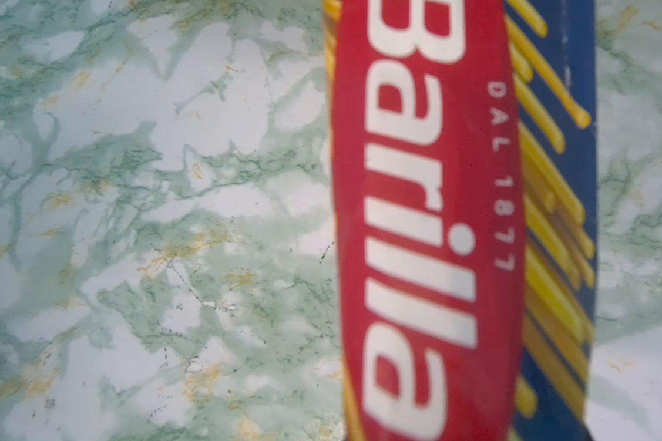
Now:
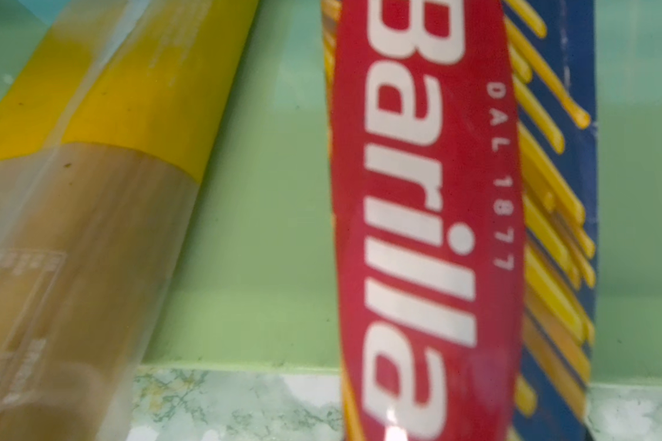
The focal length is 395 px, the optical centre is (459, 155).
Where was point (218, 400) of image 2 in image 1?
[269, 3]
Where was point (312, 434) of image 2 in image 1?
hidden
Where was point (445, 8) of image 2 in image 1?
moved
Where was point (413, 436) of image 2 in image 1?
moved
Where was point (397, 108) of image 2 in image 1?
moved
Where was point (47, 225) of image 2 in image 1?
out of view
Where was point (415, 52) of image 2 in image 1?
moved
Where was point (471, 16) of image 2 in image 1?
moved
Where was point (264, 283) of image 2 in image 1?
out of view
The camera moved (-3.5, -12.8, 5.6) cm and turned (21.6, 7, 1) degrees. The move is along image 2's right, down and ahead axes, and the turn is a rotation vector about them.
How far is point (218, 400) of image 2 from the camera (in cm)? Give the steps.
Match in image 1: (269, 3)
Lens distortion: small, but non-square pixels can throw off triangulation
Estimated depth ~ 23.1 cm
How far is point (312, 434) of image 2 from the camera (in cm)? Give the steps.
Match in image 1: hidden, so can't triangulate
Estimated depth ~ 21.7 cm
